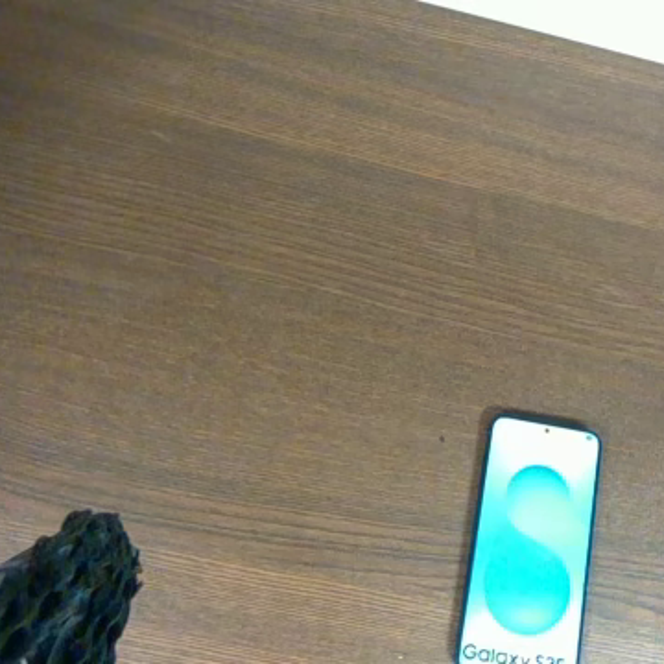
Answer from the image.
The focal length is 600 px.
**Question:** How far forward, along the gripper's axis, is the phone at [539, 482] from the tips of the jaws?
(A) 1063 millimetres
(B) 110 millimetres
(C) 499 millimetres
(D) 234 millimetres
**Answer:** D

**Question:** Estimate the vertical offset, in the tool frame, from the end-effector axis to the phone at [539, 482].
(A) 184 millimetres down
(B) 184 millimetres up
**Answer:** A

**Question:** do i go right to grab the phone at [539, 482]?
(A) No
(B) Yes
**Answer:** B

